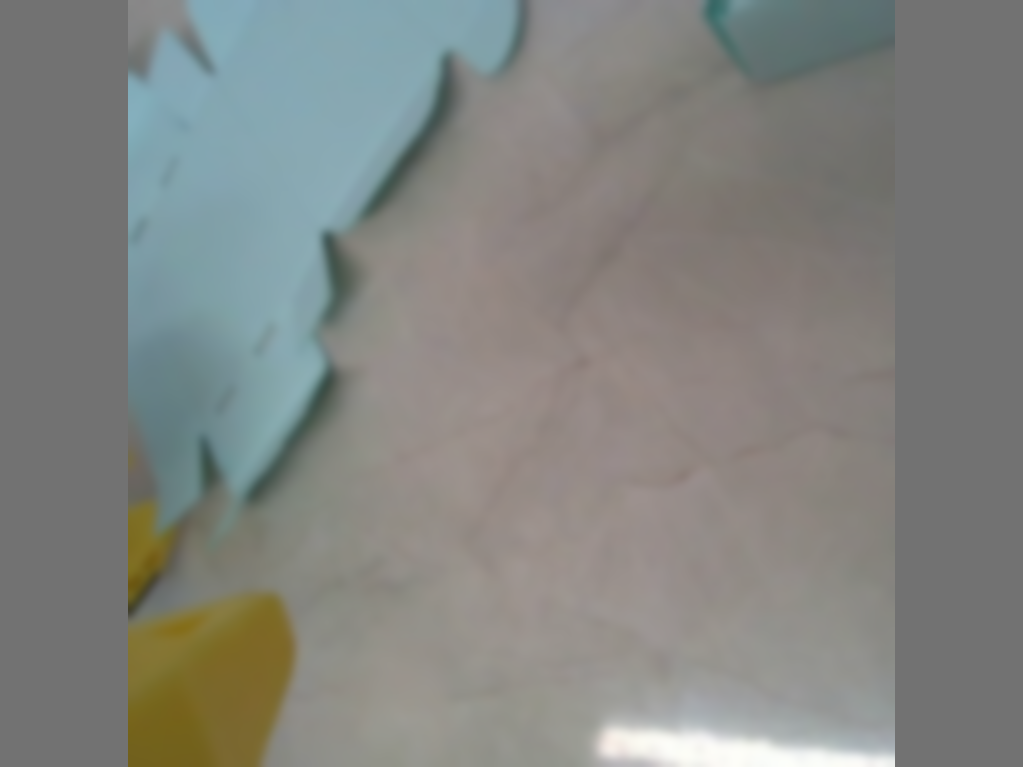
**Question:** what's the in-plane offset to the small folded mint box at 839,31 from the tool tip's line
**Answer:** right by 0.067 m and up by 0.085 m

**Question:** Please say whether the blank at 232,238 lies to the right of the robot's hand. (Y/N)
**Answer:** N

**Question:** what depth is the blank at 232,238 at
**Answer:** 0.339 m

